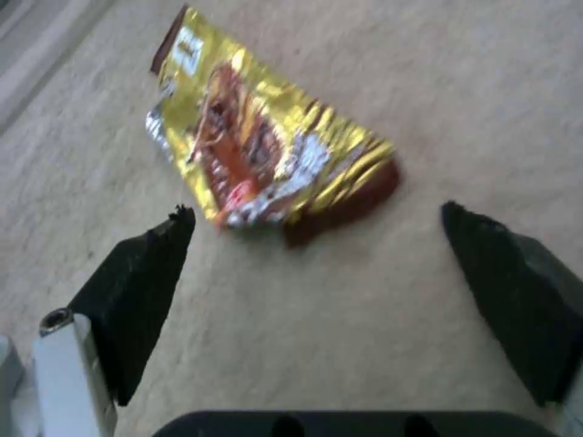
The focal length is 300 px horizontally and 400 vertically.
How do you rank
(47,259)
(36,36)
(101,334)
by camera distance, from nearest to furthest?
(101,334) → (47,259) → (36,36)

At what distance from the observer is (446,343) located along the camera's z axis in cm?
10.5

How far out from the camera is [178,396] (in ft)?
0.46

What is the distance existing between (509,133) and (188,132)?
7.00 inches

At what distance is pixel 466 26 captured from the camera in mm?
152

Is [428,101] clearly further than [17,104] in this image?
No

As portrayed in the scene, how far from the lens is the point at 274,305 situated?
138 millimetres

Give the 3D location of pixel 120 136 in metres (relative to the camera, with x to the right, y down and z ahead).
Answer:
(-0.149, -0.053, 0.257)

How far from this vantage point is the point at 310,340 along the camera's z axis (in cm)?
12.6

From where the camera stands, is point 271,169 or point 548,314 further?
point 271,169

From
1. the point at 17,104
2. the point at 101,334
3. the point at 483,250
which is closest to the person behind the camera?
the point at 101,334

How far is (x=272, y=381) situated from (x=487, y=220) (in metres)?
0.09

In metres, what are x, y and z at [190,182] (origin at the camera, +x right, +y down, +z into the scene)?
(-0.062, -0.016, 0.182)

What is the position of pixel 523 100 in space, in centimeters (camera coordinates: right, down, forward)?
(9.9, -3.8, 12.6)

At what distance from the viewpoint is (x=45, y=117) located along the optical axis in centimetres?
34.8

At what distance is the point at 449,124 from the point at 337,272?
0.07 meters

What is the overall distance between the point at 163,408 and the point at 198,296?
4.3 centimetres

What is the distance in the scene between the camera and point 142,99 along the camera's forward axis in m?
0.27

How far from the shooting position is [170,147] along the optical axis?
201mm

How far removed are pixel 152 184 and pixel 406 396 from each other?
189 mm

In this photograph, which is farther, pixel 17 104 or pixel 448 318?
pixel 17 104

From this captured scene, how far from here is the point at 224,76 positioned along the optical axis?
19.8 cm

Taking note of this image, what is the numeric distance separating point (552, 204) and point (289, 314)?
0.348 ft
